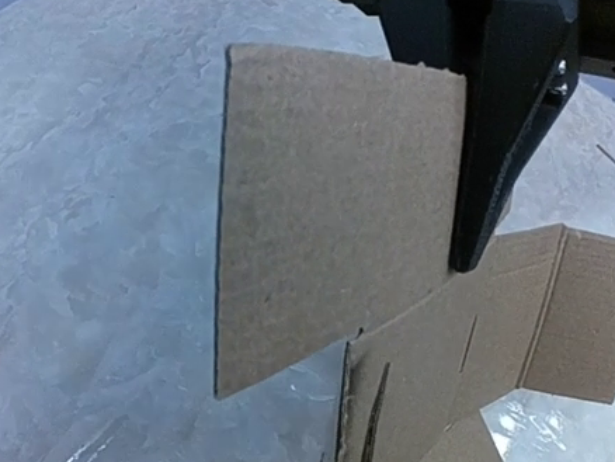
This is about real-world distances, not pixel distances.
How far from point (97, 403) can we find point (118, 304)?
63mm

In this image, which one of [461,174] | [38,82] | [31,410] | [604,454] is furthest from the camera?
[38,82]

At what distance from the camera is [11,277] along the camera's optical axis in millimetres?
281

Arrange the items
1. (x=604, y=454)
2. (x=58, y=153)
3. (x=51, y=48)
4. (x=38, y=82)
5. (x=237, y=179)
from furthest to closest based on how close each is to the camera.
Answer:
(x=51, y=48)
(x=38, y=82)
(x=58, y=153)
(x=604, y=454)
(x=237, y=179)

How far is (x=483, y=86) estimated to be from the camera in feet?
0.368

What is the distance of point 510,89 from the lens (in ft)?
0.357

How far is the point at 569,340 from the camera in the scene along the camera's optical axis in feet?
0.760

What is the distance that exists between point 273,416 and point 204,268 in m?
0.101

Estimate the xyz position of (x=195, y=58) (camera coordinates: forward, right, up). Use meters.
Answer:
(0.422, -0.100, 0.156)

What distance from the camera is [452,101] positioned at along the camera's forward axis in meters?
0.110

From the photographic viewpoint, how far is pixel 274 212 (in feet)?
0.244

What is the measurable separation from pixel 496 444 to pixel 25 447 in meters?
0.276

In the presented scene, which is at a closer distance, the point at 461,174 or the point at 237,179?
the point at 237,179

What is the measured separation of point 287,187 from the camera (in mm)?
75

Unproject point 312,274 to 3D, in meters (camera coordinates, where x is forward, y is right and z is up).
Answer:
(0.085, 0.001, -0.007)

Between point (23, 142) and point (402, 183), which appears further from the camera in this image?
point (23, 142)

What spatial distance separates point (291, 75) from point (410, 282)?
0.066m

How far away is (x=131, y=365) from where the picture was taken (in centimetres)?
26.5

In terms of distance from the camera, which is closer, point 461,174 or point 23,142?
point 461,174

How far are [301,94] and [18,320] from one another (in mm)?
273

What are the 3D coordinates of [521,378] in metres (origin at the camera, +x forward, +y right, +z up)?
(0.253, 0.120, -0.082)

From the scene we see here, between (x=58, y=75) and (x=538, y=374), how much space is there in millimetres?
434

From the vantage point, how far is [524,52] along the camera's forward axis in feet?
0.339
